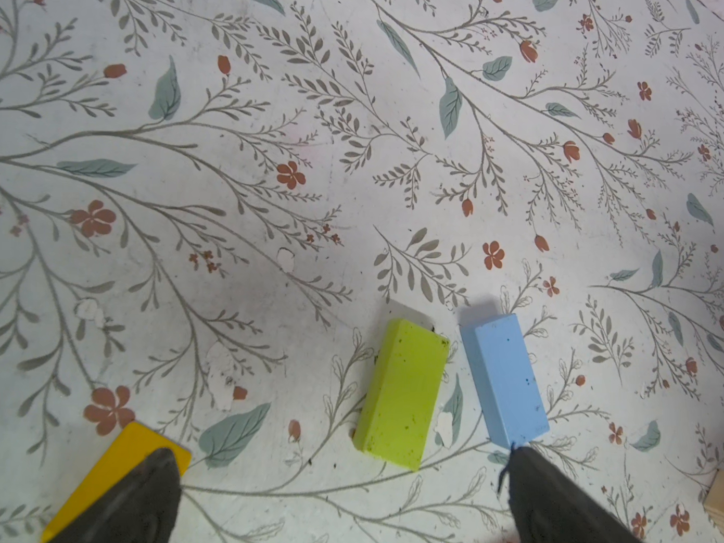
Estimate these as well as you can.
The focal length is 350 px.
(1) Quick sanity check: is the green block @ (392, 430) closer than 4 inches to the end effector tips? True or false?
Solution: True.
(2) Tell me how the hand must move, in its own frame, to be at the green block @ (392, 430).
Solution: Right by 22 millimetres / down by 48 millimetres / forward by 52 millimetres.
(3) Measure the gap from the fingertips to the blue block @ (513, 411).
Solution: Roughly 127 millimetres.
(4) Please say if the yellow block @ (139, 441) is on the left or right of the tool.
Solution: Left.
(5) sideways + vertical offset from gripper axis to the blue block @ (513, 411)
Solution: Right by 89 millimetres / down by 57 millimetres.
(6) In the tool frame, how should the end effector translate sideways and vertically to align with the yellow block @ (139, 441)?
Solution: Left by 82 millimetres / down by 34 millimetres.
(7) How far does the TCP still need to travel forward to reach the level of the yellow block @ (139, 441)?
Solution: Roughly 37 millimetres.
